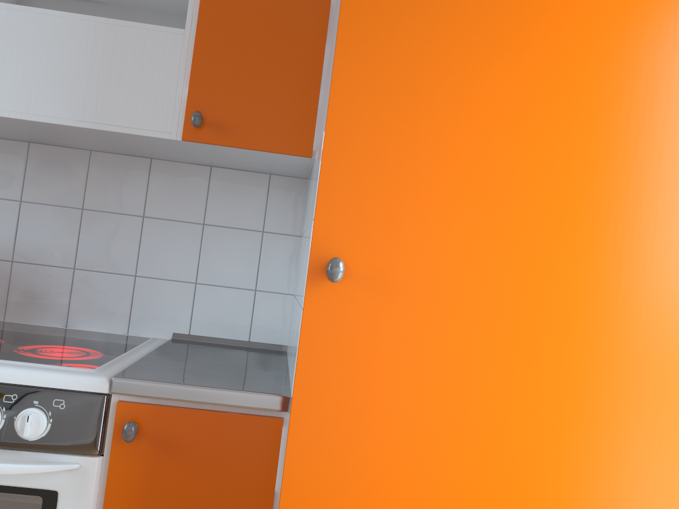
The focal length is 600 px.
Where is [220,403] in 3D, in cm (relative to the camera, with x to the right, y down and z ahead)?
(-24, 30, 120)

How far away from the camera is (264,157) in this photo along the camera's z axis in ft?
5.34

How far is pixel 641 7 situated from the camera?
3.27ft

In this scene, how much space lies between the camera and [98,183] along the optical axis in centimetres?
184

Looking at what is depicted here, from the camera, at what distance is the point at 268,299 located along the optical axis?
1.88 metres

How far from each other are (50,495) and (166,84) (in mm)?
986

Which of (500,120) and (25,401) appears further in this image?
(25,401)

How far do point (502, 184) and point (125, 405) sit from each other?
2.72ft

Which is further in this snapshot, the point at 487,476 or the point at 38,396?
the point at 38,396

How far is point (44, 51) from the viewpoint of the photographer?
1.50m

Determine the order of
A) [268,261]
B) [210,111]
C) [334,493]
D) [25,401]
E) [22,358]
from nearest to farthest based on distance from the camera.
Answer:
[334,493] < [25,401] < [22,358] < [210,111] < [268,261]

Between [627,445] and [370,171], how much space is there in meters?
0.60

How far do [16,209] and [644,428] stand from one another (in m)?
1.75

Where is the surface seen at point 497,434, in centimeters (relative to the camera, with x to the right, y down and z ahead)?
(25, 29, 97)

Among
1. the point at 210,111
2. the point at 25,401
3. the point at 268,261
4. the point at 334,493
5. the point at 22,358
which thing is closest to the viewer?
the point at 334,493

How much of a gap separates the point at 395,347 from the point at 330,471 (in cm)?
22

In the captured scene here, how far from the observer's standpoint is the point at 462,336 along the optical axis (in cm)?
97

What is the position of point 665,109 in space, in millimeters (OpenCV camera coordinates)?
(530, -237, 990)

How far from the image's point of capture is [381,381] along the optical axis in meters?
0.97

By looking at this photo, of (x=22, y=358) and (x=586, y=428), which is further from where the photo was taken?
(x=22, y=358)

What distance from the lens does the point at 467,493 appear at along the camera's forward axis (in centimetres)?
97

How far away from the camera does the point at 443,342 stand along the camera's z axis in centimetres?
97

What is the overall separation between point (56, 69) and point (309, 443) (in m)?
1.15
